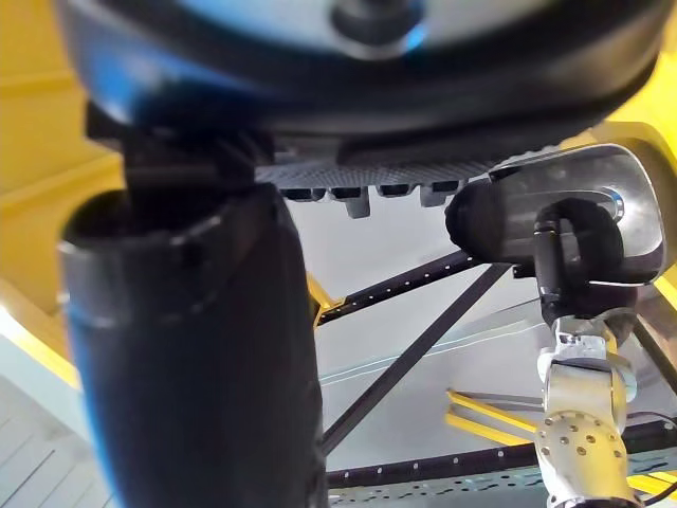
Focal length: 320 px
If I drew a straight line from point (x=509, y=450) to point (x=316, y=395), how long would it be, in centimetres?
About 47.3 centimetres.
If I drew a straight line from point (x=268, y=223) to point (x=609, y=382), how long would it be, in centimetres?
About 32.2 centimetres.
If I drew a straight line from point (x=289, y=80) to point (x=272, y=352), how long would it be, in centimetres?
About 4.1 centimetres.
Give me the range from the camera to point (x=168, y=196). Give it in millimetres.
About 47 millimetres.
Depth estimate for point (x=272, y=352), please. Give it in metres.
About 0.049 metres.
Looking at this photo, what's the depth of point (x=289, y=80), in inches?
About 1.9 inches.
